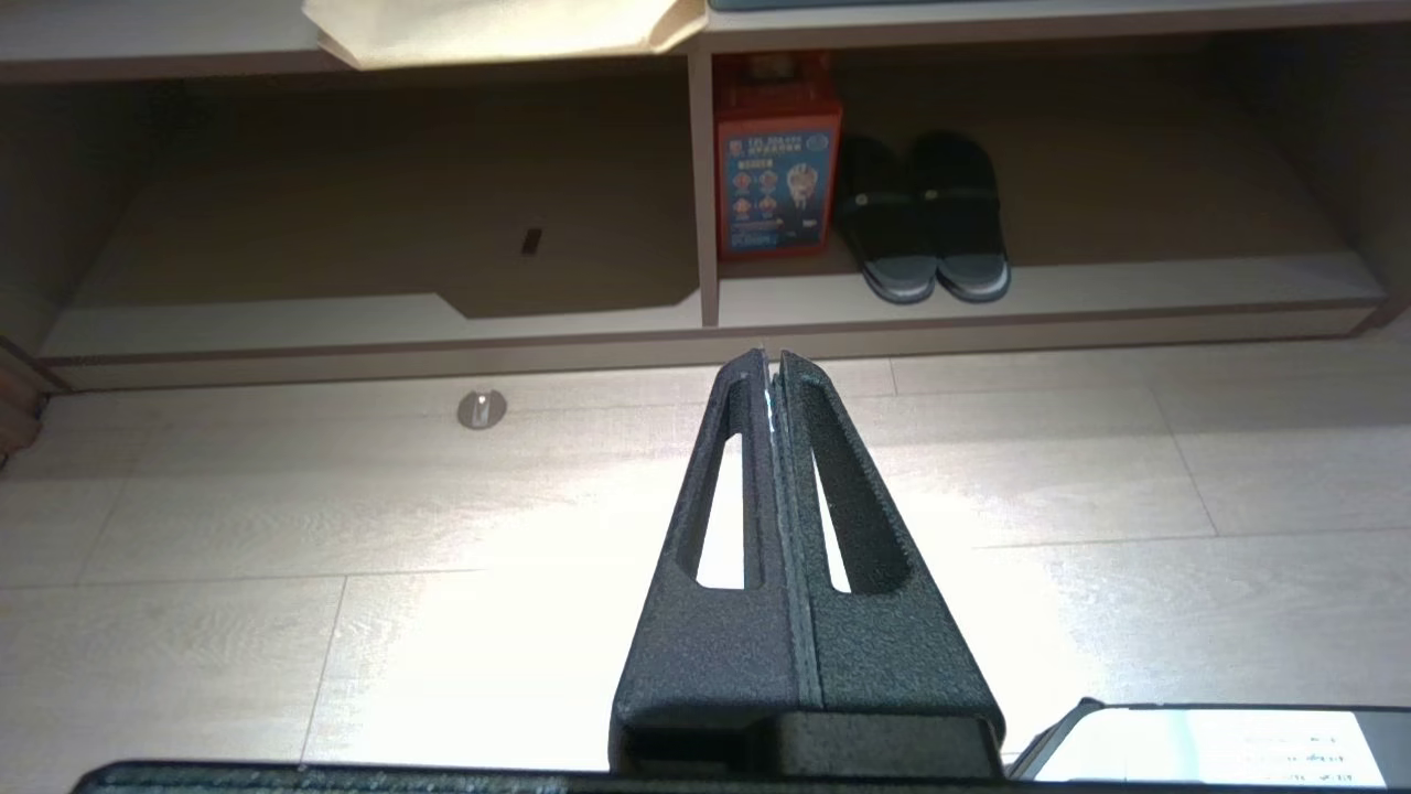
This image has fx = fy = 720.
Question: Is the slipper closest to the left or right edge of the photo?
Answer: right

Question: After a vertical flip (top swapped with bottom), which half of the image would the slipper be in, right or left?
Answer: right

